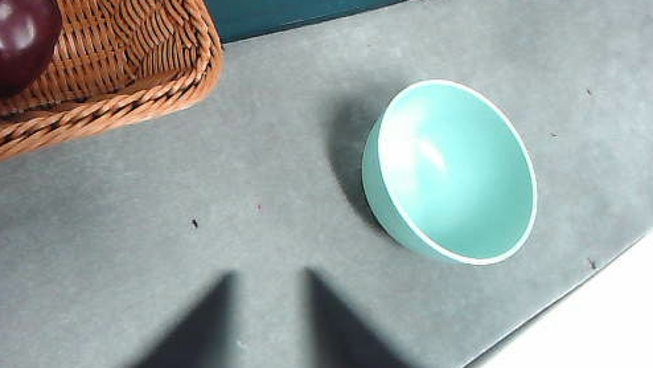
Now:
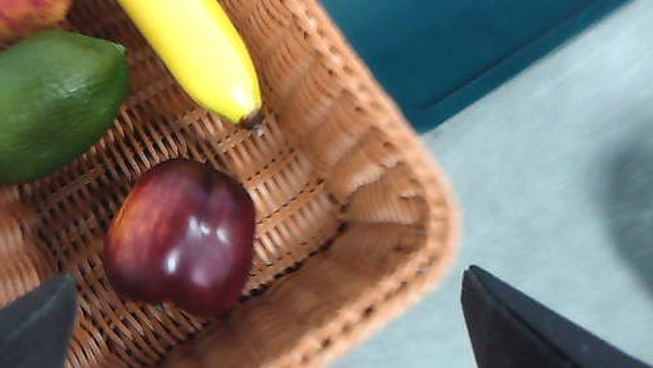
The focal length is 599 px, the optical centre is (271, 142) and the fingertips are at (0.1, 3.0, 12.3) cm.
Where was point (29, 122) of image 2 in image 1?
out of view
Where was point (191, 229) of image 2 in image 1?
out of view
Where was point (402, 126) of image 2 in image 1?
out of view
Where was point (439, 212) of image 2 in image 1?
[210, 56]
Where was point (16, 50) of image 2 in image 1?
out of view
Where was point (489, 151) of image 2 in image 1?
[258, 71]
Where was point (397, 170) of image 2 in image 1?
[187, 24]
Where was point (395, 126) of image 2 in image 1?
out of view
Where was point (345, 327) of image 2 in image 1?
[112, 109]
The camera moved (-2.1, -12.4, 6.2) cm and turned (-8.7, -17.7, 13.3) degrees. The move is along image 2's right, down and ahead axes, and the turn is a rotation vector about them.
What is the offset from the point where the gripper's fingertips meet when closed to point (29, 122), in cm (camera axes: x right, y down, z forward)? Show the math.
In image 1: out of view, so can't triangulate
Depth ≈ 25.5 cm
Right of the camera = (x − centre x) × depth ÷ focal length = (29 − 271) × 25.5 ÷ 599 = -10.3 cm
Down from the camera = (y − centre y) × depth ÷ focal length = (122 − 142) × 25.5 ÷ 599 = -0.9 cm
Offset = (right, down, depth) − fingertips = (-10.3, -0.9, 25.5) − (0.1, 3.0, 12.3) = (-10.4, -3.9, 13.2) cm
Would the fingertips close on that exact spot? no
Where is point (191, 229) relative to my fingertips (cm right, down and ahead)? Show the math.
In image 1: out of view, so can't triangulate
Depth ≈ 23.6 cm
Right of the camera = (x − centre x) × depth ÷ focal length = (191 − 271) × 23.6 ÷ 599 = -3.2 cm
Down from the camera = (y − centre y) × depth ÷ focal length = (229 − 142) × 23.6 ÷ 599 = 3.4 cm
Offset = (right, down, depth) − fingertips = (-3.2, 3.4, 23.6) − (0.1, 3.0, 12.3) = (-3.3, 0.4, 11.3) cm
Would the fingertips close on that exact spot? no
